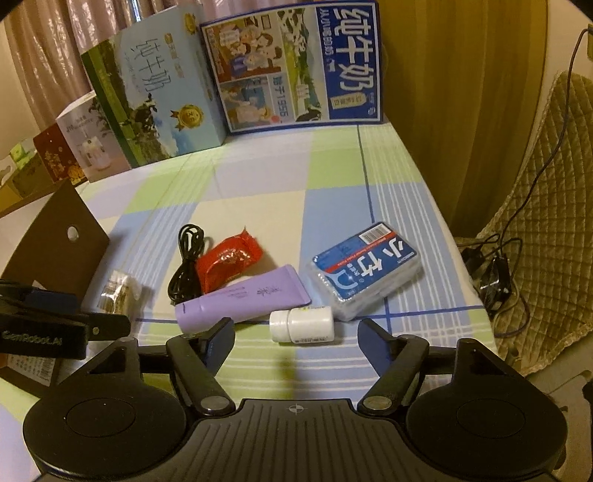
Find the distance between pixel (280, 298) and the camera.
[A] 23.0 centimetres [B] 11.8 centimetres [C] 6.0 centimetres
A
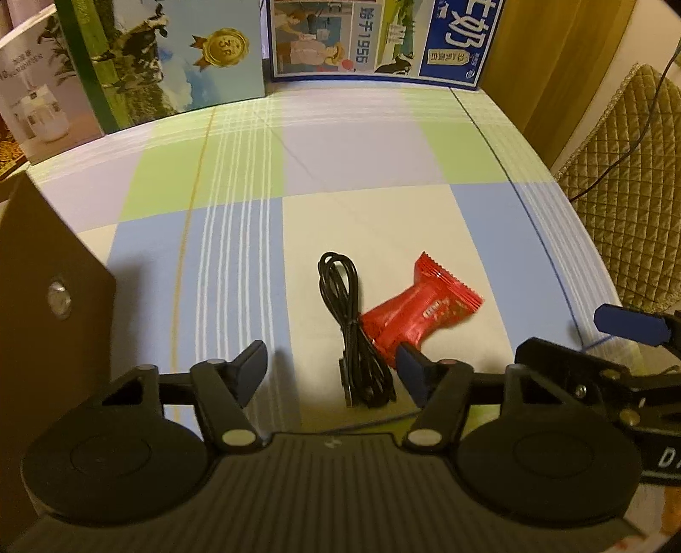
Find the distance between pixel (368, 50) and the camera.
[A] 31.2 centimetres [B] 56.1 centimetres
A
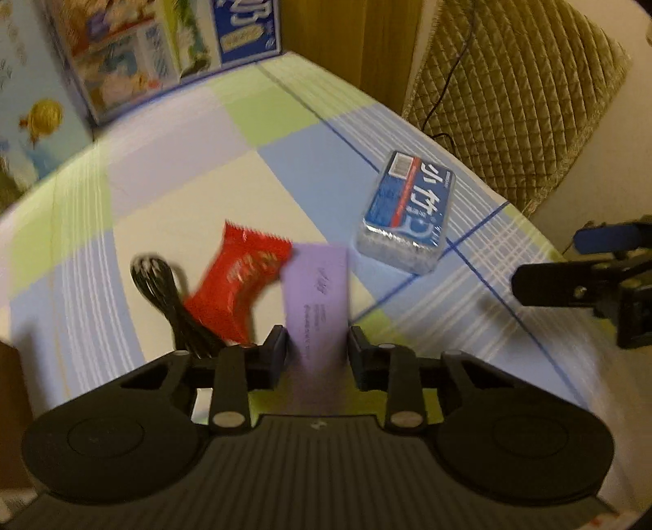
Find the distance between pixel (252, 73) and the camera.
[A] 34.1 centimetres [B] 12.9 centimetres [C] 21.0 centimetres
A
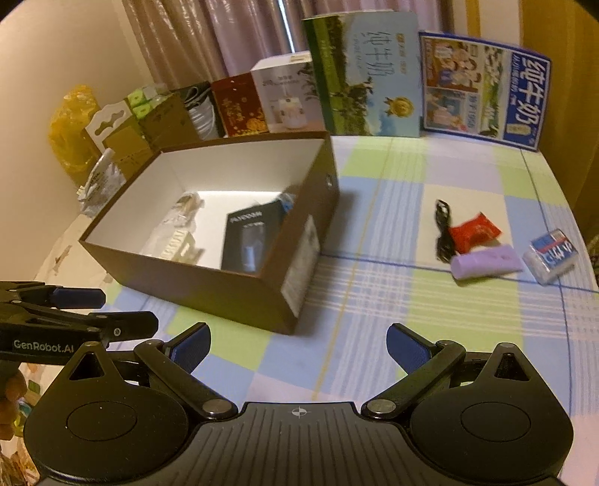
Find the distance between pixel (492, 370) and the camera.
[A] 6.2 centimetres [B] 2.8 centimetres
A
